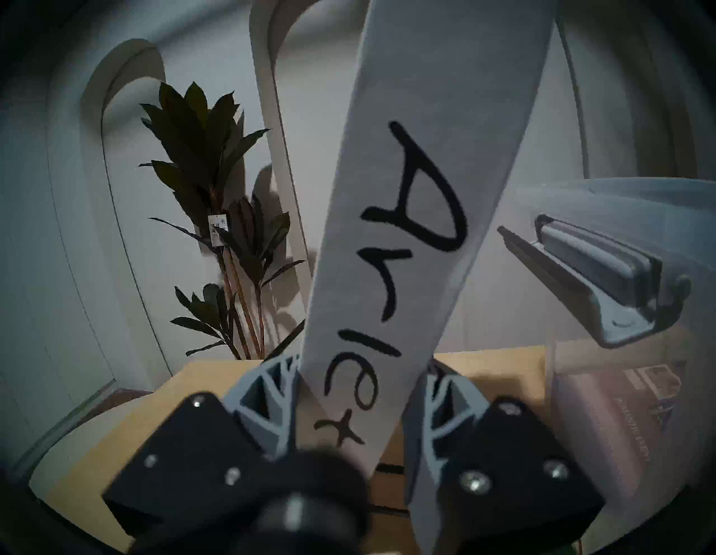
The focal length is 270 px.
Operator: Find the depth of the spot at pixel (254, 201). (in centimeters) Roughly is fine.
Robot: 113 centimeters
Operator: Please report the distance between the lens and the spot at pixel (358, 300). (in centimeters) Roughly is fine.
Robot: 8 centimeters
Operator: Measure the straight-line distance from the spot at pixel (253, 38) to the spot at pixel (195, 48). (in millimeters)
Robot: 301 millimeters
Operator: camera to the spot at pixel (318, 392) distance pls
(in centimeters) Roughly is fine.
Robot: 9 centimeters
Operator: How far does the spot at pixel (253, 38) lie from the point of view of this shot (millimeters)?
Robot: 1030 millimeters
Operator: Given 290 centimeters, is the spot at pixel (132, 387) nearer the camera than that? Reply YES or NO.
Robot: YES
